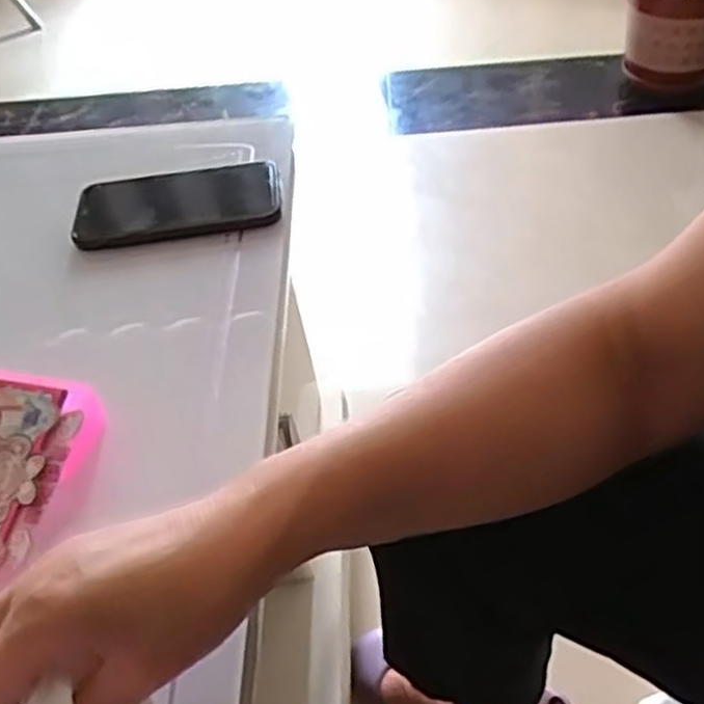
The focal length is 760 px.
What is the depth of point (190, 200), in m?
0.58
